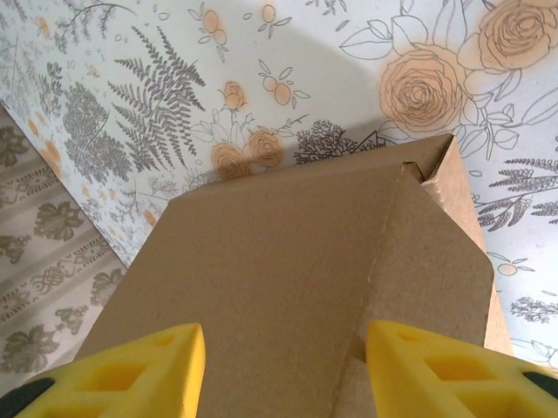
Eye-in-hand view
Along the tool axis, the box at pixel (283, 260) sits beyond the tool tip by two inches.
